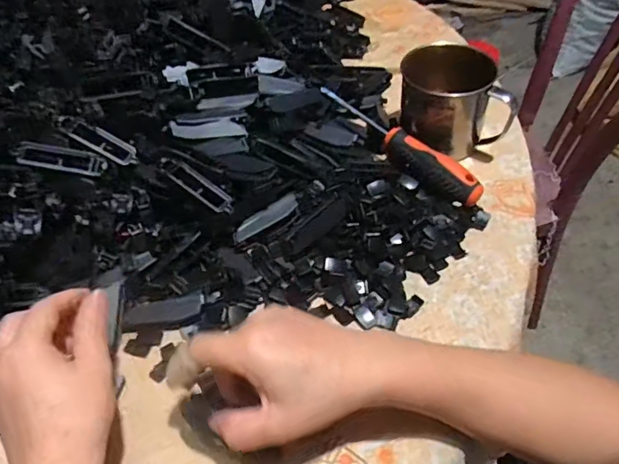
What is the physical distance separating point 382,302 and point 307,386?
0.462 ft

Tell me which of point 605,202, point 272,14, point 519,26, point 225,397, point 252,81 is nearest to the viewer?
point 225,397

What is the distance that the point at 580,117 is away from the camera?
2.673ft

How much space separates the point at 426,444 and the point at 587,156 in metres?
0.633

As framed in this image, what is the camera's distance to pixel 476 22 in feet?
5.600

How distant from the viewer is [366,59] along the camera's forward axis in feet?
2.096

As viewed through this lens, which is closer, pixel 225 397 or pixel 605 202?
pixel 225 397

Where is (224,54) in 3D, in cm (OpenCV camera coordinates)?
(-8.0, -16.8, 46.5)

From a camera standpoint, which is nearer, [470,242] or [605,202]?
[470,242]

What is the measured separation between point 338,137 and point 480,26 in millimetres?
1463

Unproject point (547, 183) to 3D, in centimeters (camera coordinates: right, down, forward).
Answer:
(43.3, -8.9, 86.9)

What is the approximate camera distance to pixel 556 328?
3.715 ft

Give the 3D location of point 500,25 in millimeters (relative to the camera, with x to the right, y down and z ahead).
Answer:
(662, -713, 1651)

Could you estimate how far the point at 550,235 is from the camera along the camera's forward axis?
0.887 meters

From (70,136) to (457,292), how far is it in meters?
0.355

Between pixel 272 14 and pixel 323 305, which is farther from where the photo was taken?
pixel 272 14

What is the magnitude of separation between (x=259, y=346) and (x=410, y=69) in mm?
307

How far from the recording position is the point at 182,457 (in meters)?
0.352

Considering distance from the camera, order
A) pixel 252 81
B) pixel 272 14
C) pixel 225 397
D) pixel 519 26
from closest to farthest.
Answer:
pixel 225 397
pixel 252 81
pixel 272 14
pixel 519 26

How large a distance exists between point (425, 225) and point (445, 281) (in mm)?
55

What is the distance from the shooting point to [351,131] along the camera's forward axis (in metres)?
0.524

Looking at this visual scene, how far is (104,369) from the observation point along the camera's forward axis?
307mm

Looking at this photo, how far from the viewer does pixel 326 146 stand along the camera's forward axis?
0.505m
